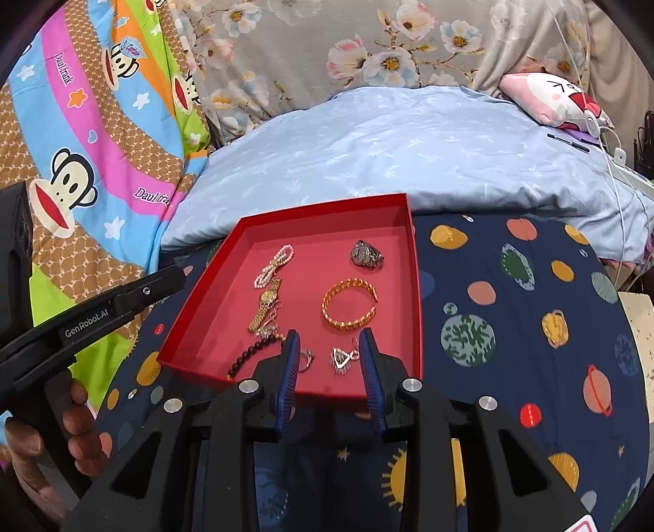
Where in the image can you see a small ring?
[308,356]

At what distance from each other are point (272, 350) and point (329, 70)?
41.48 inches

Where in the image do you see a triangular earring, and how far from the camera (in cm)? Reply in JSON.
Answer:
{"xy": [340, 358], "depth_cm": 21.0}

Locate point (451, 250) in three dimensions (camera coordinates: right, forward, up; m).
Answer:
(0.144, 0.270, 0.019)

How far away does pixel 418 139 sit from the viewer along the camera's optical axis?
473 millimetres

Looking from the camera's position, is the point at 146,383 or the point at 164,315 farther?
the point at 164,315

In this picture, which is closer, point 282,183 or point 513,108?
point 282,183

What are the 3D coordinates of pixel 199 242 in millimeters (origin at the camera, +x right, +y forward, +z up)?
(-241, 438, 45)

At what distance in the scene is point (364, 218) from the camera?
1.076 ft

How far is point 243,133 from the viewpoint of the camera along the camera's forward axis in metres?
1.045

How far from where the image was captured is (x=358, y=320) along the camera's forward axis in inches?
9.07

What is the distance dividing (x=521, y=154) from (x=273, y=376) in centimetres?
54.4

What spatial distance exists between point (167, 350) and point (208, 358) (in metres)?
0.050

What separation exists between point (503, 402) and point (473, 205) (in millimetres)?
259

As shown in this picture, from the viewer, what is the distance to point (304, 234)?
1.189 ft

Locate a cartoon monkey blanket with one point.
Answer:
(81, 163)

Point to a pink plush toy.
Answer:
(553, 97)

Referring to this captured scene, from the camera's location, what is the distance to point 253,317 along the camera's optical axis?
279mm

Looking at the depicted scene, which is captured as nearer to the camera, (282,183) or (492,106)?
(282,183)

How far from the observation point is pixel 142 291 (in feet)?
0.418

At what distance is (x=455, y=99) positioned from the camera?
71.2 cm
